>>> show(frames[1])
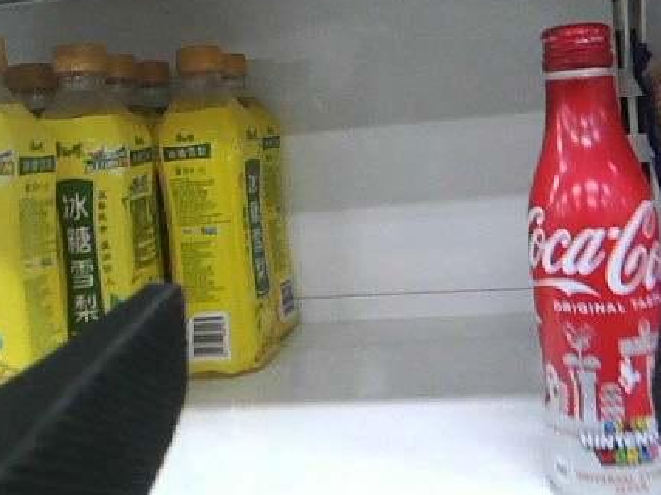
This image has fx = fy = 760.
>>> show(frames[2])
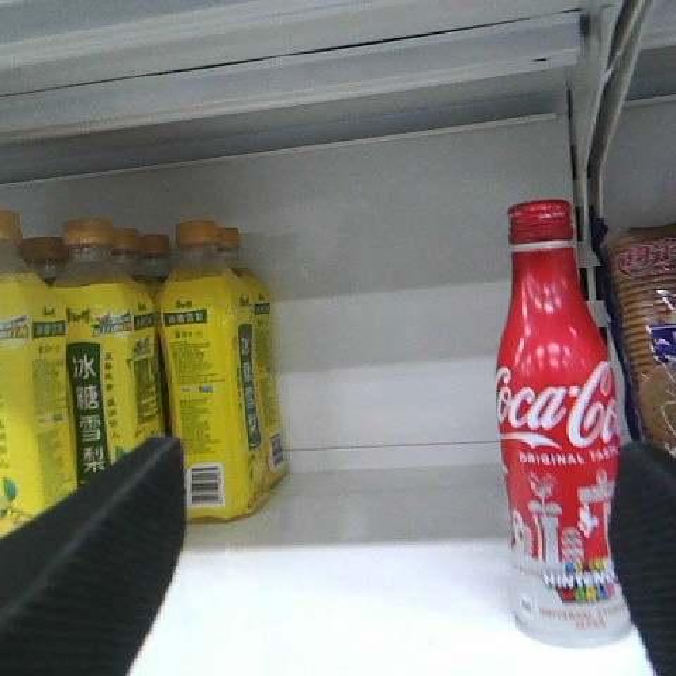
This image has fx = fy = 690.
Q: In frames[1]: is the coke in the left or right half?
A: Right.
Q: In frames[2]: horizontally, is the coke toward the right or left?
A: Right.
